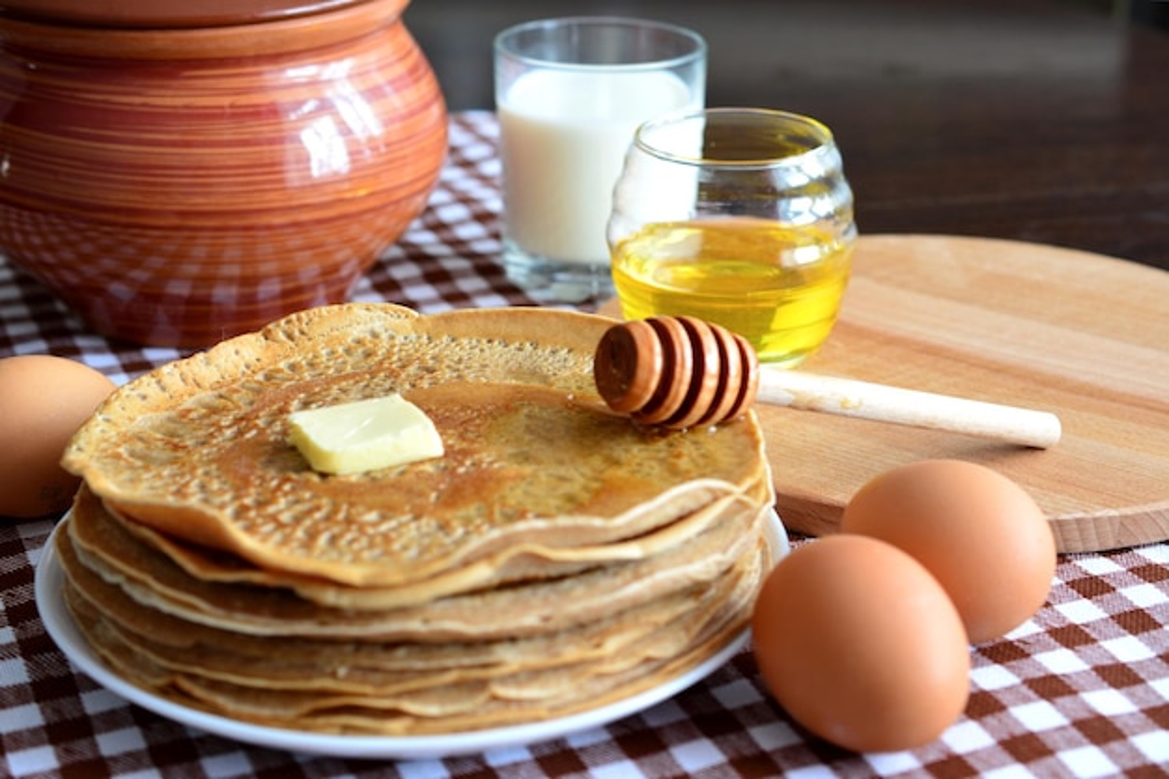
### Work out which of the pancake at x=428, y=507 and the glass tumbler at x=736, y=226 is closer to the camera. Format: JSON
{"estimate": "pancake"}

### Kindly provide the distance between the wooden honey dipper at x=736, y=380 and the glass tumbler at x=736, y=226. I need it in m. Format: JSON
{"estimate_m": 0.146}

### Give me the longest visible dimension of the glass of milk. I need it in m. Format: JSON
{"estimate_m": 0.099}

### Teleop here, how wide is the eggshell at x=861, y=645 so I can set the jaws, in m? Format: JSON
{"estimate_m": 0.044}

### what depth is the white plate at
I need it in m. Format: JSON
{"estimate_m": 0.530}

